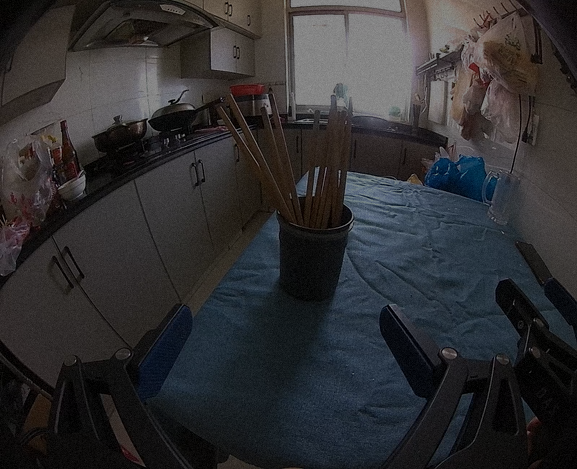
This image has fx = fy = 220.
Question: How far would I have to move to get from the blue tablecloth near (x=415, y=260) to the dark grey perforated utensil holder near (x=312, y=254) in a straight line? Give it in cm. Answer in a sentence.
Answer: The straight-line distance between the blue tablecloth near (x=415, y=260) and the dark grey perforated utensil holder near (x=312, y=254) is 20.8 cm.

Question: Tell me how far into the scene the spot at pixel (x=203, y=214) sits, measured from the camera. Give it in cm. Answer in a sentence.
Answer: Along the camera's viewing axis, the spot at pixel (x=203, y=214) is 117.1 cm out.

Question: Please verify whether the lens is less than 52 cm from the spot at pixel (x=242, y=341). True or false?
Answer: True.

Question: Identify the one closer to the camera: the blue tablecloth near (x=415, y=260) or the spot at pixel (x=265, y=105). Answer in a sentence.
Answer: Of the blue tablecloth near (x=415, y=260) and the spot at pixel (x=265, y=105), the camera is closer to the blue tablecloth near (x=415, y=260).

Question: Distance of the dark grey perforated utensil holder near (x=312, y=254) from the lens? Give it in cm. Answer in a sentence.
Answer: The dark grey perforated utensil holder near (x=312, y=254) appears at a camera distance of 21.7 cm.

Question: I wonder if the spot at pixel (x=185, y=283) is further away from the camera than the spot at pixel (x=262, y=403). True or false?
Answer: True.

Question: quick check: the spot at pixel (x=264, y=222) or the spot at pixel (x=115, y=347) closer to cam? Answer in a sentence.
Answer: In the depth comparison of the spot at pixel (x=264, y=222) and the spot at pixel (x=115, y=347), the closer one is the spot at pixel (x=115, y=347).

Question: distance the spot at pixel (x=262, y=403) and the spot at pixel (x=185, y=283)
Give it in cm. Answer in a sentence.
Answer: A straight line from the spot at pixel (x=262, y=403) to the spot at pixel (x=185, y=283) would be 107.6 cm long.

